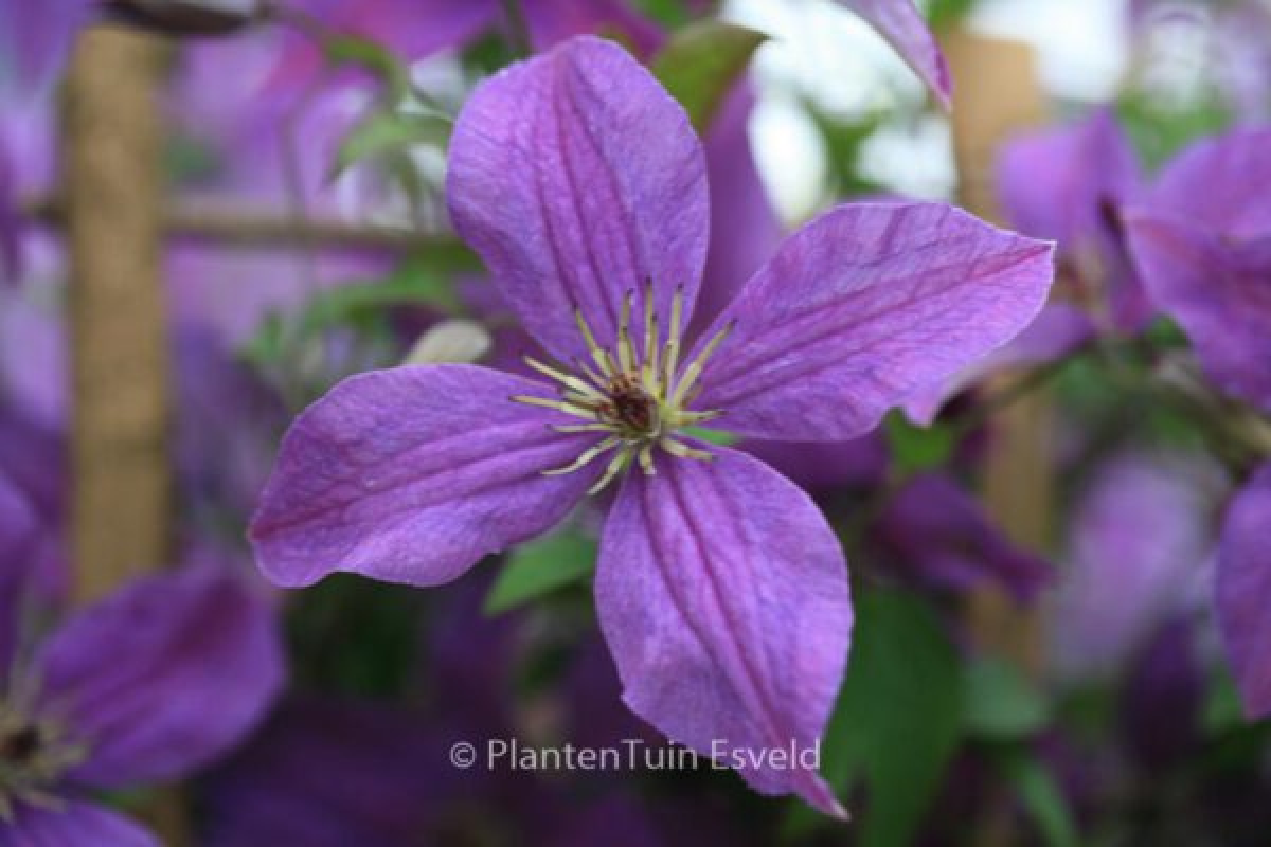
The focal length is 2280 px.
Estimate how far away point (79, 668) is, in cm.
40.1
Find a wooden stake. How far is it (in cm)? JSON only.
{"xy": [119, 327], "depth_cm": 47.8}
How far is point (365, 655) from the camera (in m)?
0.53
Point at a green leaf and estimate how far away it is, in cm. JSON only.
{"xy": [388, 136], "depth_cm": 34.1}
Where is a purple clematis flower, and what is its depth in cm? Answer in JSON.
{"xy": [640, 401], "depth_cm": 30.6}
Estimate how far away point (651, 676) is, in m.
0.29
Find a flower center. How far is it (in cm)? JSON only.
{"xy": [630, 392], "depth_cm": 30.6}
